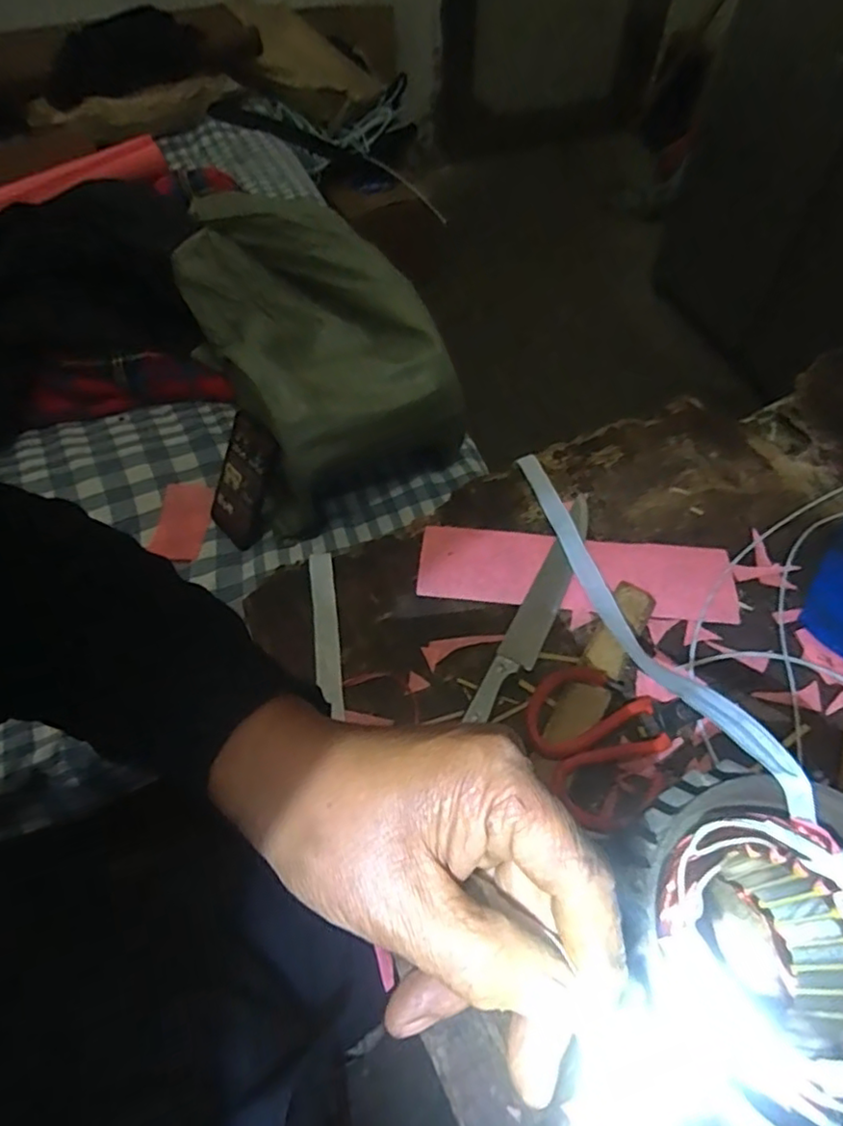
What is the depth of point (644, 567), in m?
0.542
